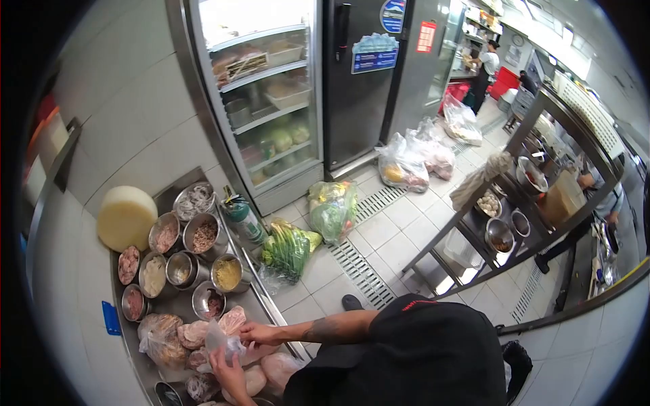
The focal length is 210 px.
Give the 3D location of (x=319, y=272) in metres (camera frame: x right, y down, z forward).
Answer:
(-0.164, 0.489, 1.535)

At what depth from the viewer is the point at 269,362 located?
0.501m

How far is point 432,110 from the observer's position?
2321 millimetres

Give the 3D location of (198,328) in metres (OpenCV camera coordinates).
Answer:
(-0.486, 0.410, 0.499)

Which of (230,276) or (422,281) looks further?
(422,281)

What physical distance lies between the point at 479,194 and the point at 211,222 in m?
1.069

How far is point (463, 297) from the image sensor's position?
1426 millimetres

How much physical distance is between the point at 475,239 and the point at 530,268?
5.209 feet

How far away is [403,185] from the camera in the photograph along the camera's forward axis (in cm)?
195.9

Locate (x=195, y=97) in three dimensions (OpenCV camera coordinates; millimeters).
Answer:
(-594, -454, 609)

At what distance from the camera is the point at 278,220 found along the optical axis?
153.6 centimetres

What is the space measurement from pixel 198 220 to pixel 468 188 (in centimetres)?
106.4

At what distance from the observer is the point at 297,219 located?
1745 millimetres

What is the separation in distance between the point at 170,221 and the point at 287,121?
1.160 metres

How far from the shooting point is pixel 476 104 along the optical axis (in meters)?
3.058

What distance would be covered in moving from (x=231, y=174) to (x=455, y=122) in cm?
287.9

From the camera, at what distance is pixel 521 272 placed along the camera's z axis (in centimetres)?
143.9

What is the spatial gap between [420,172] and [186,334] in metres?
2.145

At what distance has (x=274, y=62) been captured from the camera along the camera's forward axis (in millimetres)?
906
